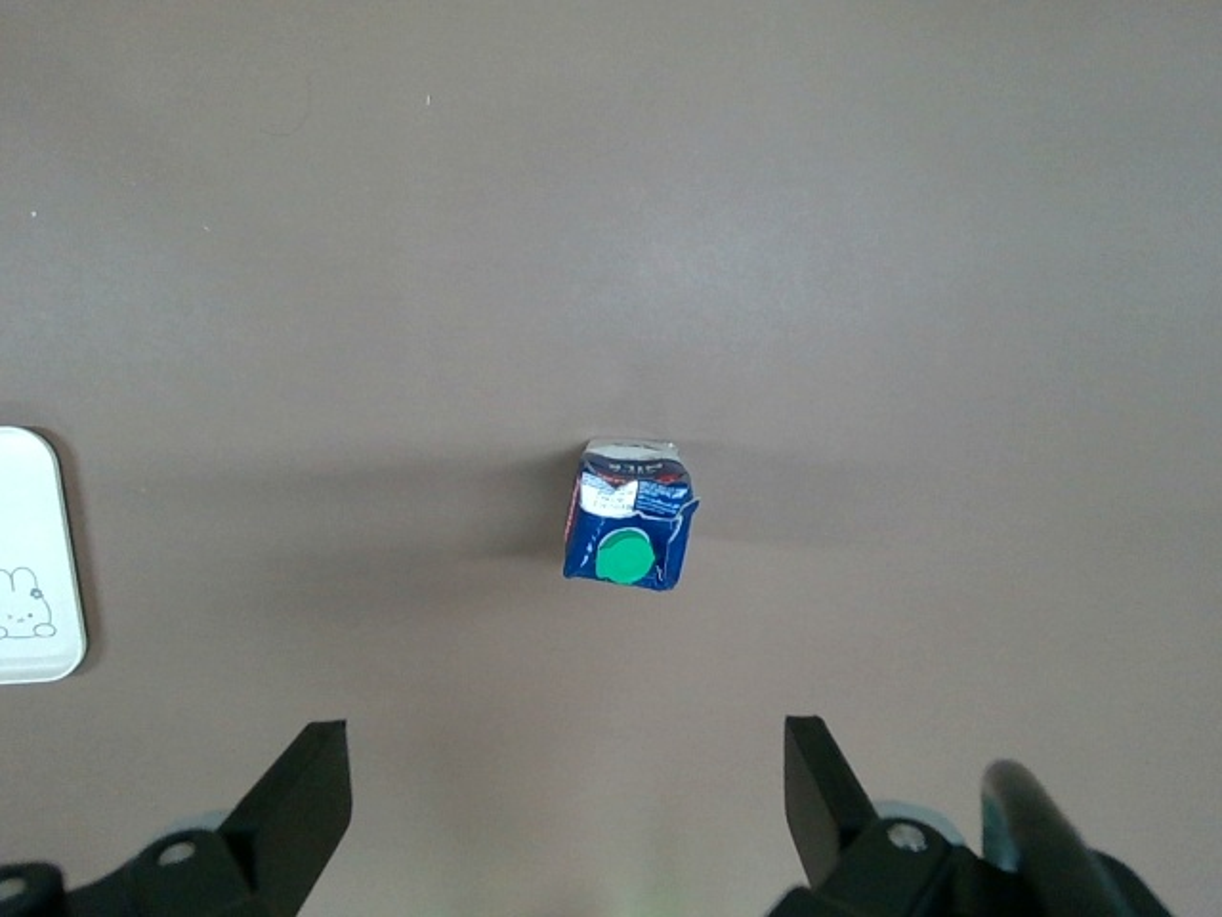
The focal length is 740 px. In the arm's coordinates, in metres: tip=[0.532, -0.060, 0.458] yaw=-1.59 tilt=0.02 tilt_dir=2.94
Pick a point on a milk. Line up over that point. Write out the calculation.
Milk: at (629, 522)
Spot straight below the gripper: (594, 503)
Gap right in the image ≈ 0.020 m
Gap up in the image ≈ -0.012 m
Image right, in the arm's axes = (cos(yaw), sin(yaw)) = (cos(-1.59), sin(-1.59)) = (-0.019, -1.000)
Image up, in the arm's axes = (-sin(yaw), cos(yaw)) = (1.000, -0.019)
Move = gap right × image right + gap up × image up = 0.020 × (-0.019, -1.000) + (-0.012) × (1.000, -0.019) = (-0.012, -0.020) m
Target = tip + move = (0.532, -0.060) + (-0.012, -0.020) = (0.520, -0.080) m
Length of the move = √((-0.012)² + (-0.020)²) = 0.023 m
Lined up already (within 0.02 m)? 0.023 ≥ 0.02, so no
